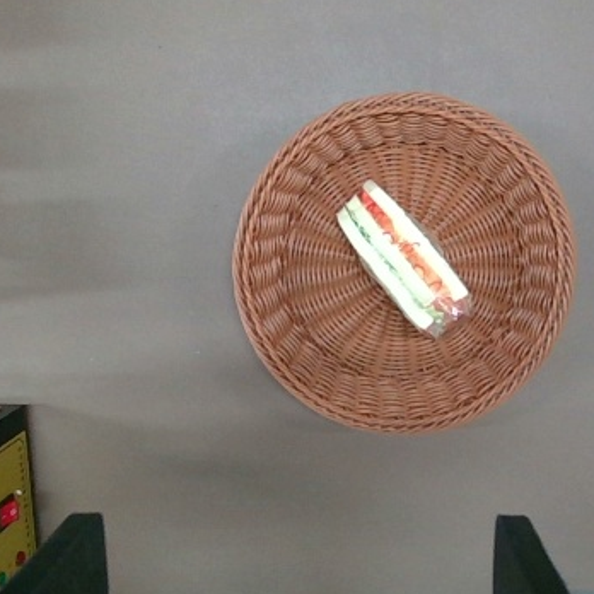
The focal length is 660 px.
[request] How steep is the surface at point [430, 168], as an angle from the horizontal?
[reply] 1 degree
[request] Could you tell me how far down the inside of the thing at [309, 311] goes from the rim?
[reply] 4.6 centimeters
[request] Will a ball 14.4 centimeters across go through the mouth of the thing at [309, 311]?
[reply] yes
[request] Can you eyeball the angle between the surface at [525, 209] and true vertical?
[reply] 32 degrees
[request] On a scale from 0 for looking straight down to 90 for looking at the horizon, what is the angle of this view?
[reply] 9 degrees
